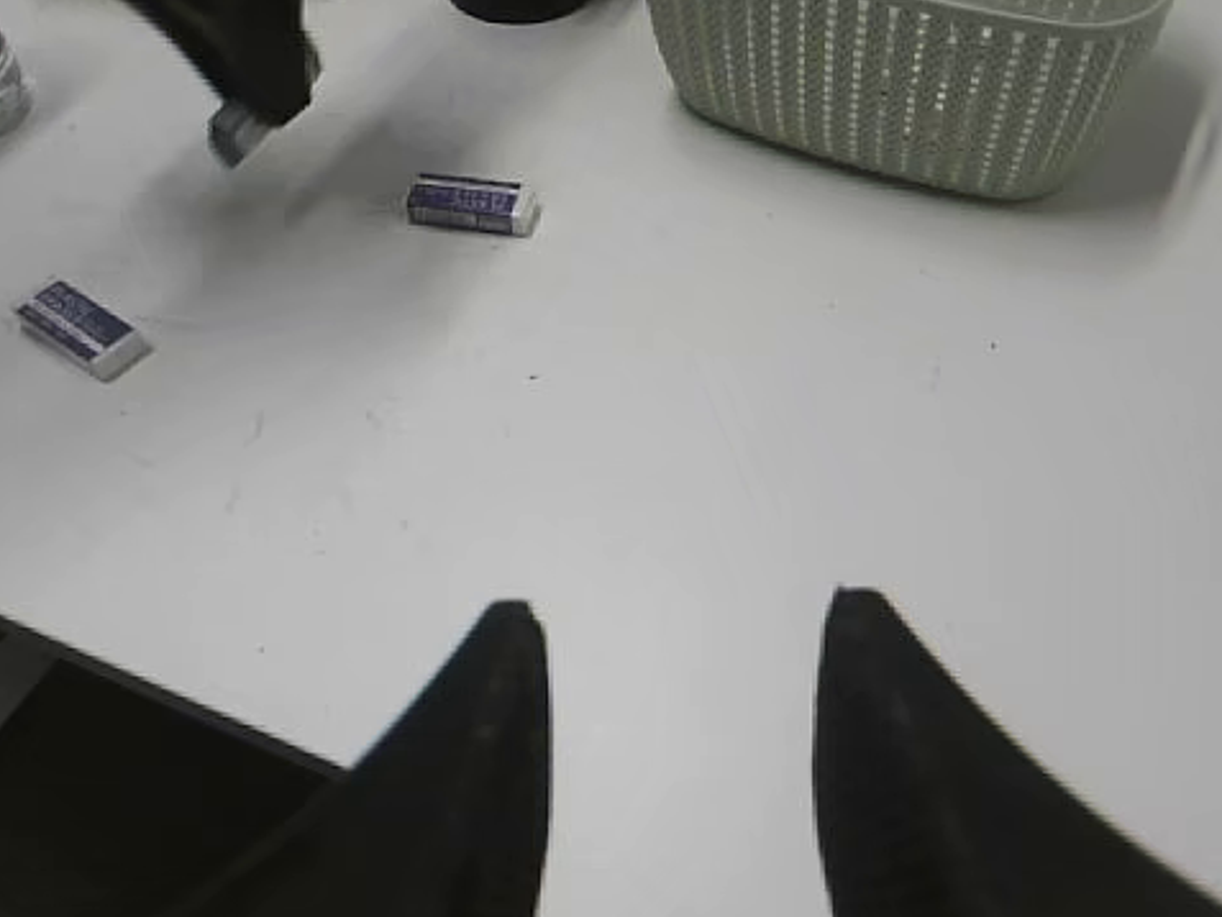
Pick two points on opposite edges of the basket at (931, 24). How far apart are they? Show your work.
Physical size ≈ 18.7 cm
Edges: (657, 32), (1156, 32)
Size in pixels = 1156 - 657 = 499 px
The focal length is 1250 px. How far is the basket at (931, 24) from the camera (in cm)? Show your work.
Distance from the camera = focal length · physical size / size in pixels = 1250 · 18.7 / 499 = 46.8 cm
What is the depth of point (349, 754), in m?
0.359
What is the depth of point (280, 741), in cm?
36.2
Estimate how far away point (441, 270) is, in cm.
47.8
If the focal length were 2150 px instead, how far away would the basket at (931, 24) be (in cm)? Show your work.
Distance from the camera = focal length · physical size / size in pixels = 2150 · 18.7 / 499 = 80.6 cm
